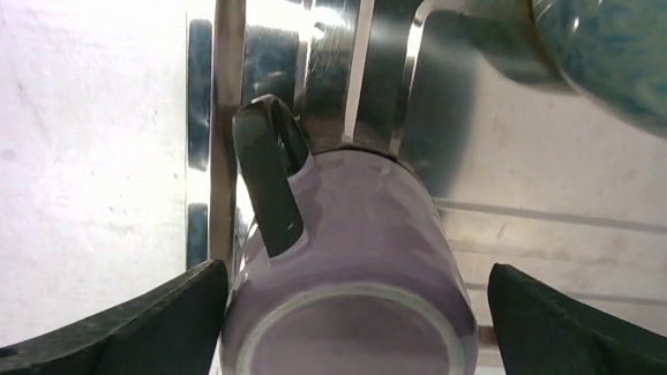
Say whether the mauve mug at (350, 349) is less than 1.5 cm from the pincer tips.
no
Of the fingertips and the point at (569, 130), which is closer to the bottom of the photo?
the fingertips
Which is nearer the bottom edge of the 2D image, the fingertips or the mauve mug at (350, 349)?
the mauve mug at (350, 349)
